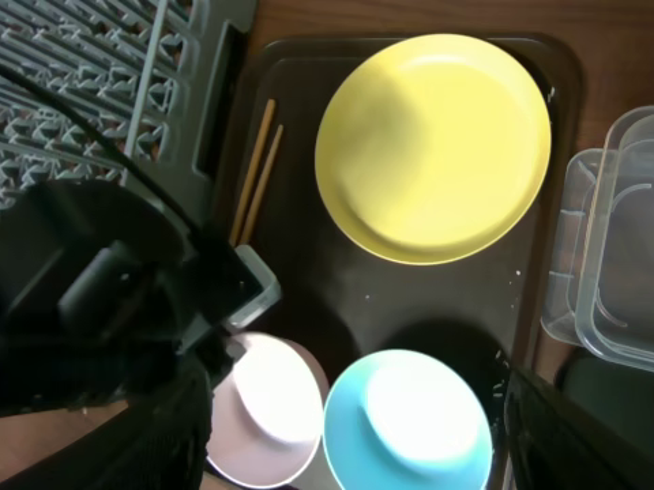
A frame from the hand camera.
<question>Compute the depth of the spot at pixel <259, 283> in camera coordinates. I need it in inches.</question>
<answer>11.6 in</answer>
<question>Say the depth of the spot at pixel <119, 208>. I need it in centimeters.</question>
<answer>21.1 cm</answer>
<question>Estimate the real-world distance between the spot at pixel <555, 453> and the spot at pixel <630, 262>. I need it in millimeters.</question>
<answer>280 mm</answer>
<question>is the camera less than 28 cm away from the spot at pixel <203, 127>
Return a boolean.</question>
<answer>False</answer>
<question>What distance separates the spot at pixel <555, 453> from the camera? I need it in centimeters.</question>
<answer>7.0 cm</answer>
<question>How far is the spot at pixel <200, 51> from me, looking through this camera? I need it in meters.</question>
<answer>0.408 m</answer>
